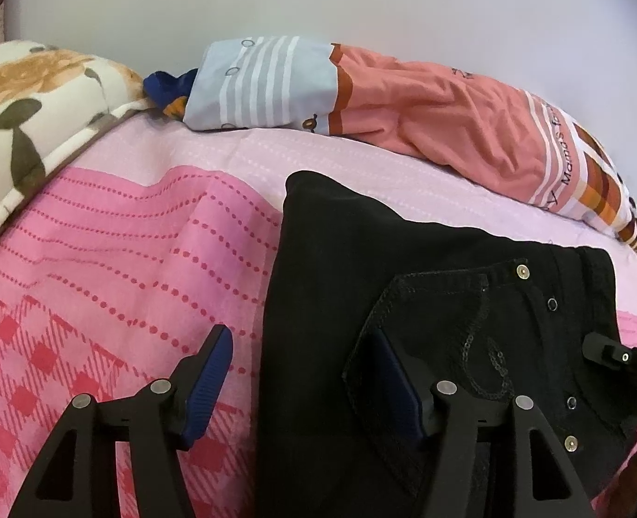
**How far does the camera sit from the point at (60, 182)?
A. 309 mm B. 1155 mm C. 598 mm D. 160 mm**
D

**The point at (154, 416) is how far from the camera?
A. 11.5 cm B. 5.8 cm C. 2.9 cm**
B

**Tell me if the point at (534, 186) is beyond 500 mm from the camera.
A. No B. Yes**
A

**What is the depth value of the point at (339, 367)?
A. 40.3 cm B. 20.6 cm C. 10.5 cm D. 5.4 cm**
C

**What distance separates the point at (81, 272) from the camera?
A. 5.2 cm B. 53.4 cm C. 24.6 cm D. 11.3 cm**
D

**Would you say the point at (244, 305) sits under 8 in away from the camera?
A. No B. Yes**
B

